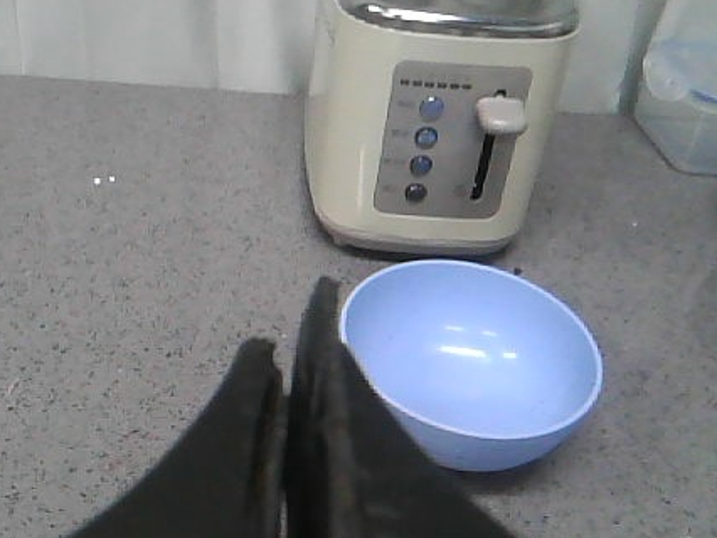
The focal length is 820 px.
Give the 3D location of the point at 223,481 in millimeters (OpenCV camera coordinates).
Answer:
(-13, 20, 80)

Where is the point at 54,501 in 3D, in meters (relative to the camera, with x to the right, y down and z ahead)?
(-0.143, 0.110, 0.391)

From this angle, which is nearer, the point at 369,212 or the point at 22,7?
the point at 369,212

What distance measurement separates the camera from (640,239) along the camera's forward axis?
2.091 ft

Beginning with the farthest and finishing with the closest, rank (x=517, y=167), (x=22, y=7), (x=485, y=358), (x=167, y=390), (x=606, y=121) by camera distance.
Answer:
(x=606, y=121) > (x=22, y=7) > (x=517, y=167) > (x=485, y=358) > (x=167, y=390)

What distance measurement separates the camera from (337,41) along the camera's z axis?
1.637ft

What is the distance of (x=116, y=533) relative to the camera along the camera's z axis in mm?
69

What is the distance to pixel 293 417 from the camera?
0.390ft

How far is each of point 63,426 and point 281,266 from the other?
7.30 inches

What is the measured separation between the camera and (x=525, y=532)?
1.355 feet

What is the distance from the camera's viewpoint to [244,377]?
0.111 metres

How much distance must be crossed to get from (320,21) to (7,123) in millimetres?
291

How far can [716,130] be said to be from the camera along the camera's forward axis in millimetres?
703

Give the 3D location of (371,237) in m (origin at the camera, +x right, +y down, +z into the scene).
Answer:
(0.008, -0.021, 0.554)

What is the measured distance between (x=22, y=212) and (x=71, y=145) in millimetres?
102

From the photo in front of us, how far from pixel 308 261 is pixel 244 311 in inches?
2.74

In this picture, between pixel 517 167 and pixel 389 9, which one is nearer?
pixel 389 9

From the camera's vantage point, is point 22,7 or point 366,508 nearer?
point 366,508

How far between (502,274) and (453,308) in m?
0.035

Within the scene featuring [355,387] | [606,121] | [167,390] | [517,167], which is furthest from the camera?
[606,121]

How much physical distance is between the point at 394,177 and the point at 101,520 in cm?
46.5

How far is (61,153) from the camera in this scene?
64.3cm

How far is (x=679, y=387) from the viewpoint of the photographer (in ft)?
1.673
